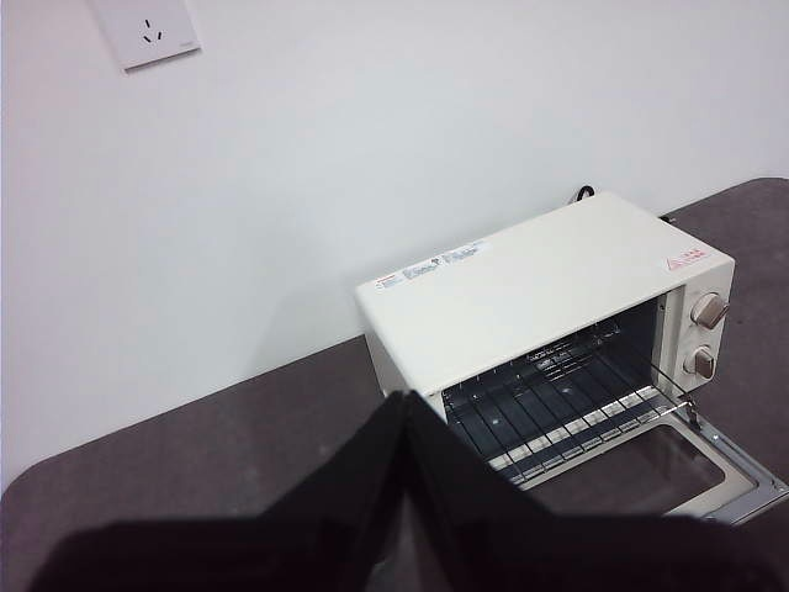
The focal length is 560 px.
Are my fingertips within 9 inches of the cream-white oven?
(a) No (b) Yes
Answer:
a
